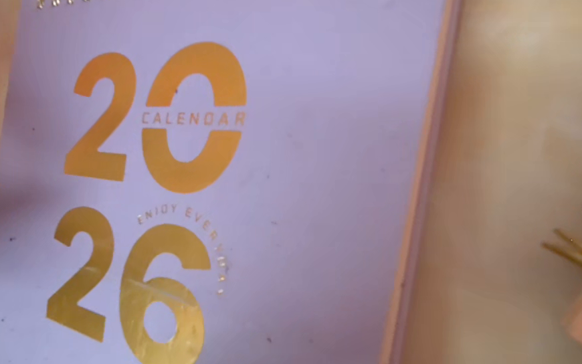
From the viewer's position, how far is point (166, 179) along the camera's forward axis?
4.41 inches

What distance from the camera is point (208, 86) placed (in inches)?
4.36

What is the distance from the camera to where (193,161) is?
10.9 centimetres

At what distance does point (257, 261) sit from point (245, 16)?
0.174 feet

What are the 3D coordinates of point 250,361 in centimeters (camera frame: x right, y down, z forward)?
(-0.9, 3.7, 9.4)

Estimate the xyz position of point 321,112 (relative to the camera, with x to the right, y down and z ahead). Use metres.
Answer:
(0.005, -0.013, 0.096)

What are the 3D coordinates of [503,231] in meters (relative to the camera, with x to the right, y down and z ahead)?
(0.041, 0.010, 0.095)

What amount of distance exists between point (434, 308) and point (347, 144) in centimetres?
3.8

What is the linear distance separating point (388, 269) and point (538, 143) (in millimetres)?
37

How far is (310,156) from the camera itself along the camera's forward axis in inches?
3.77

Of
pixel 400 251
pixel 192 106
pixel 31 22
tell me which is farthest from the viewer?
pixel 31 22

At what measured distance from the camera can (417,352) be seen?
98 mm

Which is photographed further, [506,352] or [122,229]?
[122,229]

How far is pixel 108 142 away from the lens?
12.5 centimetres

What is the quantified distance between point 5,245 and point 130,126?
78mm

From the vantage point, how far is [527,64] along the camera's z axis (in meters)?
0.098

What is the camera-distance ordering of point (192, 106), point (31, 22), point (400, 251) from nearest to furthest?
point (400, 251) < point (192, 106) < point (31, 22)

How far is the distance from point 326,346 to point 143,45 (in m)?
0.089

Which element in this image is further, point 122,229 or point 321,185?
point 122,229

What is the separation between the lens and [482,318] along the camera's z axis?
0.094 m

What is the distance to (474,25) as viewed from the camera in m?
0.103

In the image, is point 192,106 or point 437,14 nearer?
point 437,14
